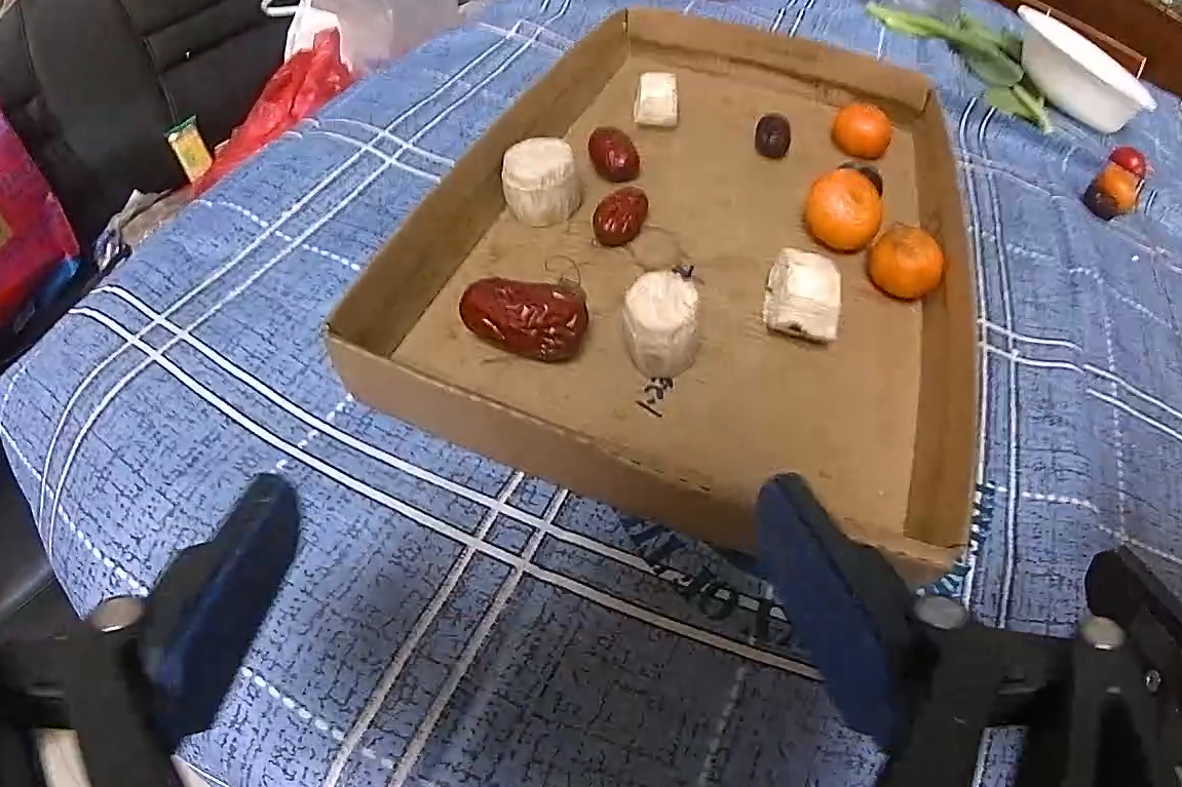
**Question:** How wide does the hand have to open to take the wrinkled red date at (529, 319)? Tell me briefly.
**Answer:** 25 millimetres or so.

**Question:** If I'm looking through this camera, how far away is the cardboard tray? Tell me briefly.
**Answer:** Looks like 203 millimetres.

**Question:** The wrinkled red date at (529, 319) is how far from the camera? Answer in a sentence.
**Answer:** It's 213 millimetres away.

